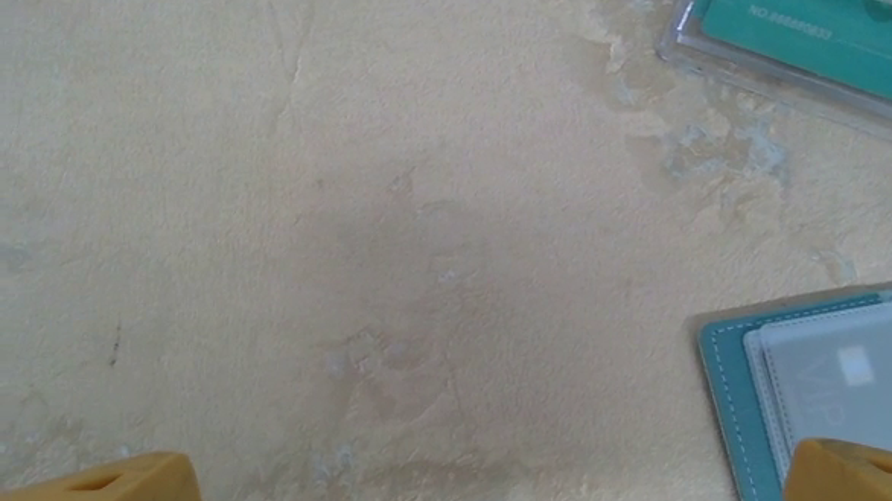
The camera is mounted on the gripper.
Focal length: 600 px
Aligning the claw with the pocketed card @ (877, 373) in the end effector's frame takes 116mm right and 36mm down.
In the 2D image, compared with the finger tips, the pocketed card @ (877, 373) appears higher.
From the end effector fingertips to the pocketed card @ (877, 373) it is 141mm.
